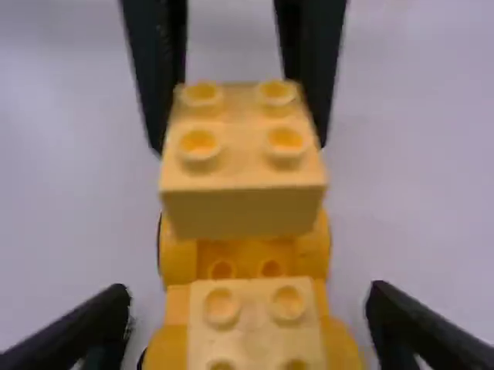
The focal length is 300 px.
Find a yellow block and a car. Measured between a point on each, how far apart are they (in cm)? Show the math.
Yellow block: pixel (243, 212), depth ≈ 6.2 cm
Car: pixel (178, 257), depth ≈ 8.5 cm
Difference in the image plane ≈ 2.4 cm
Depth difference = 8.5 - 6.2 = 2.3 cm
Total distance = √(difference in the image plane² + depth difference²) = √(2.4² + 2.3²) = 3.3 cm
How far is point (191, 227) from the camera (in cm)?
6.5
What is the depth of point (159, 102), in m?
0.068
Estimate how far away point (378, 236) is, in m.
0.136
